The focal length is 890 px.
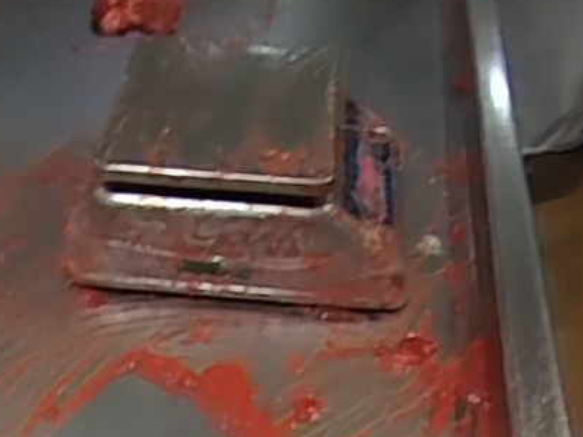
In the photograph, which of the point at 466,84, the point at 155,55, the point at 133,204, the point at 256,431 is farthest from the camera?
the point at 466,84

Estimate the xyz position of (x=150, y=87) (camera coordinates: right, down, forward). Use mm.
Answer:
(-117, -109, 743)

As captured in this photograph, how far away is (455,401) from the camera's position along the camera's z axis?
669 millimetres

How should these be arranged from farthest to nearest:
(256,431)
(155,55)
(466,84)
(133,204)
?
(466,84), (155,55), (133,204), (256,431)

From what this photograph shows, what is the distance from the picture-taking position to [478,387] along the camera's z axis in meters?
0.678

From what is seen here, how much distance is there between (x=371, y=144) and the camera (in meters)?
0.810

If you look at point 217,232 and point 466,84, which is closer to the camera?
point 217,232

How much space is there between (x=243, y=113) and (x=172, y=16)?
417 millimetres

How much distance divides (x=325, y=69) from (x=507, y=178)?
19.0cm

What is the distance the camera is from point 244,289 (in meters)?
0.735

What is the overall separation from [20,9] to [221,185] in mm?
685

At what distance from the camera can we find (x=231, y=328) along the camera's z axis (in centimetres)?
72.3

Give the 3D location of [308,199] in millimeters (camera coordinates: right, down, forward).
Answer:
(12, -14, 692)

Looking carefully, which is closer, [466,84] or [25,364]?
[25,364]

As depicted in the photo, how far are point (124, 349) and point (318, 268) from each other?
16.8cm

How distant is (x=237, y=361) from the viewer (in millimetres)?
687

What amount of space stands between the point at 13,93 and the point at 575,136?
1454 mm

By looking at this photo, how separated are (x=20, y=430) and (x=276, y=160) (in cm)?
27.5

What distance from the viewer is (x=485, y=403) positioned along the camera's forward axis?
66.5 cm

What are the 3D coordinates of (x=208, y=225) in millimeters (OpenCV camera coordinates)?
(-66, 6, 707)

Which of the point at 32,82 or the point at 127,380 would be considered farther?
the point at 32,82

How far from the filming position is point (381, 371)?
27.37 inches

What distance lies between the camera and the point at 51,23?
125.1 cm
